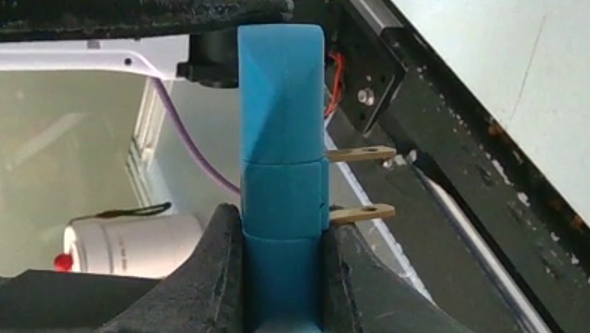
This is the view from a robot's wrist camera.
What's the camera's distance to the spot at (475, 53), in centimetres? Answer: About 43.1 cm.
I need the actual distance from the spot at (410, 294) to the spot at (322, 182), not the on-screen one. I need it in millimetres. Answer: Straight line: 33 mm.
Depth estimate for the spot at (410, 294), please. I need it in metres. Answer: The camera is 0.093 m from the spot at (410, 294).
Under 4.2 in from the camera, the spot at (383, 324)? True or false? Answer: True
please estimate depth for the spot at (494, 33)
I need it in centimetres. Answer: It's roughly 41.5 cm from the lens.
